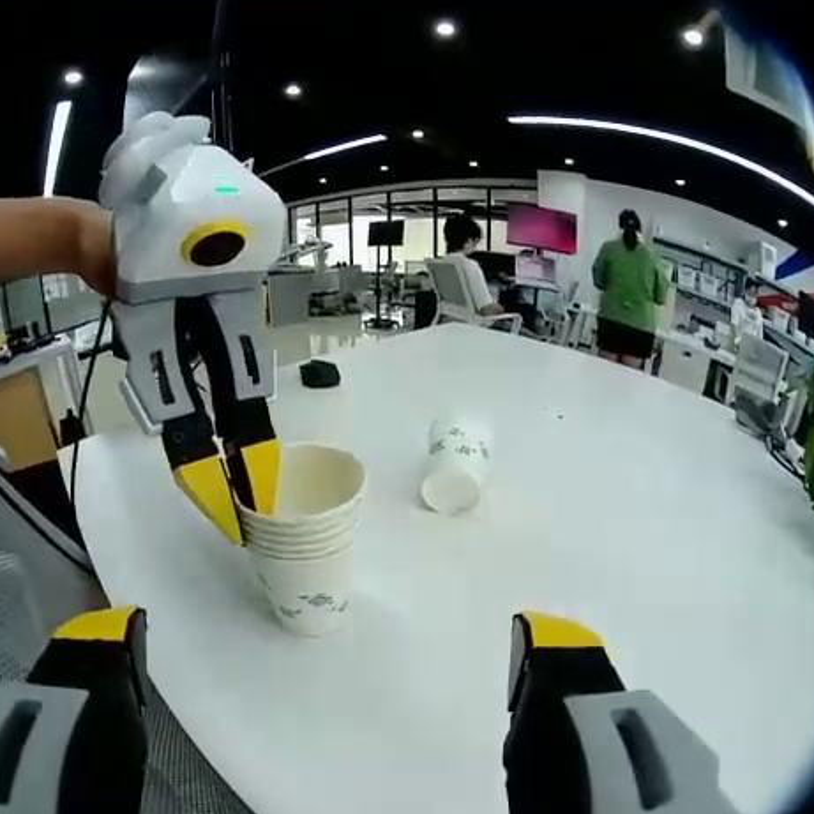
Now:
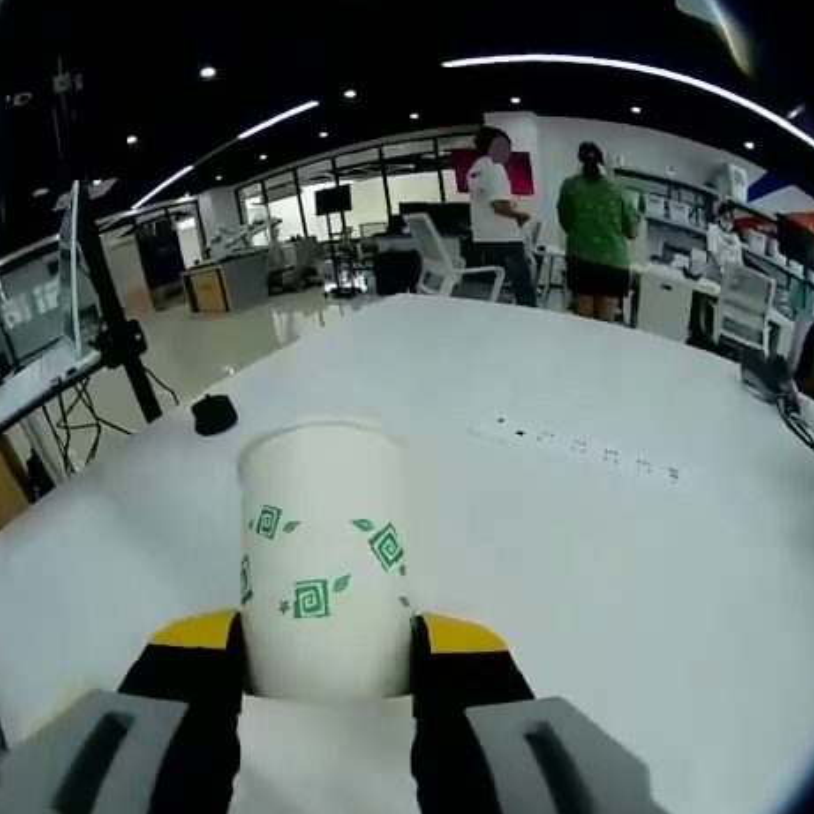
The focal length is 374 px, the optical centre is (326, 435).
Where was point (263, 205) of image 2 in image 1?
[315, 228]
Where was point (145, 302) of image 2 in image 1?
hidden
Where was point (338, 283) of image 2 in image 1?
[377, 314]
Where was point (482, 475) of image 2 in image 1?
[536, 437]
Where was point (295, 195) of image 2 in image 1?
[347, 222]
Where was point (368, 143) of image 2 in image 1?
[424, 183]
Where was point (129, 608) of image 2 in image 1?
hidden
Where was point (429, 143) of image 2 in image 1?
[483, 192]
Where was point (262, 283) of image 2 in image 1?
[303, 302]
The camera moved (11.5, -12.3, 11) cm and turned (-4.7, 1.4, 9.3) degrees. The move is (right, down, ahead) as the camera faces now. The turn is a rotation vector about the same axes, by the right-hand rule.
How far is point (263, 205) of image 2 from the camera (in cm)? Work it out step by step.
Same point in image 1: (315, 228)
Lens distortion: too large to triangulate
Depth: about 529.3 cm
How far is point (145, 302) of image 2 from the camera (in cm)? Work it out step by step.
Same point in image 1: hidden, so can't triangulate
Depth: about 566.3 cm
